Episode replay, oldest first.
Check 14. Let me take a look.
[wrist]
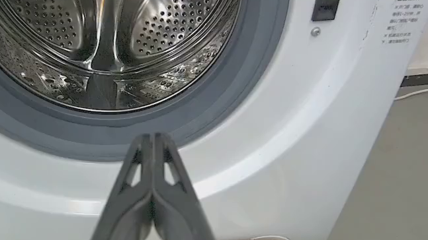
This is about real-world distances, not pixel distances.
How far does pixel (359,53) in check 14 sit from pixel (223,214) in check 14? Somewhere around 254mm.
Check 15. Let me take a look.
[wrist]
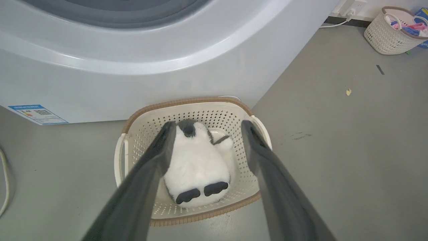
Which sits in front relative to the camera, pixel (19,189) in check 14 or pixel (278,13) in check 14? The closer one is pixel (278,13) in check 14.
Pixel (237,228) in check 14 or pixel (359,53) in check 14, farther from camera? Pixel (237,228) in check 14, I'd say.
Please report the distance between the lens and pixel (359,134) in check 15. 603mm or so.
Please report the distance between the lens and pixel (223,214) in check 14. It's about 443mm away.
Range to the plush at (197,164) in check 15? That's 346mm.
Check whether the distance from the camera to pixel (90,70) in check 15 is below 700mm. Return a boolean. True
